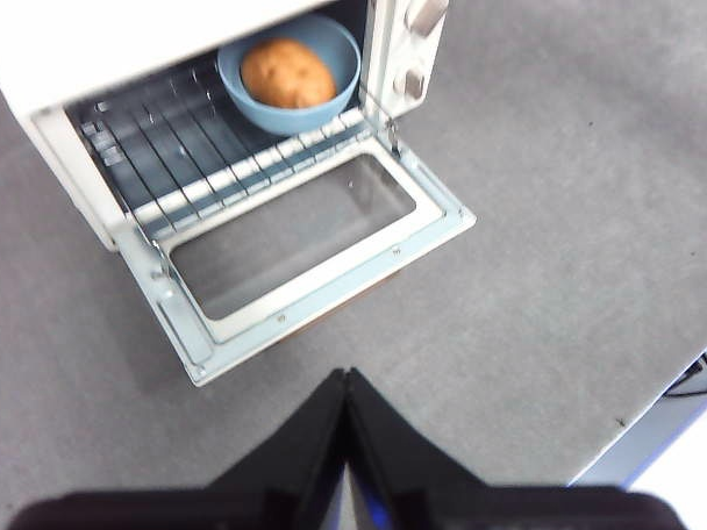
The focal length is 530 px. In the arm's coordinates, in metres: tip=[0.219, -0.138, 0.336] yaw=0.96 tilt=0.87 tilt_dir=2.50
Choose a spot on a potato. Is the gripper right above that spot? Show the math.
Potato: at (287, 72)
Spot straight below the gripper: (333, 528)
Offset right in the image: about -0.042 m
Offset up in the image: about 0.350 m
Image right, in the arm's axes = (cos(yaw), sin(yaw)) = (cos(0.96), sin(0.96)) = (0.574, 0.819)
Image up, in the arm's axes = (-sin(yaw), cos(yaw)) = (-0.819, 0.574)
Move = offset right * image right + offset up * image up = -0.042 * (0.574, 0.819) + 0.350 * (-0.819, 0.574) = (-0.311, 0.167) m
Goal = tip + move = (0.219, -0.138) + (-0.311, 0.167) = (-0.092, 0.029) m
Length of the move = sqrt((-0.311)^2 + 0.167^2) = 0.353 m
Lined up (within 0.02 m)? 0.353 >= 0.02, so no
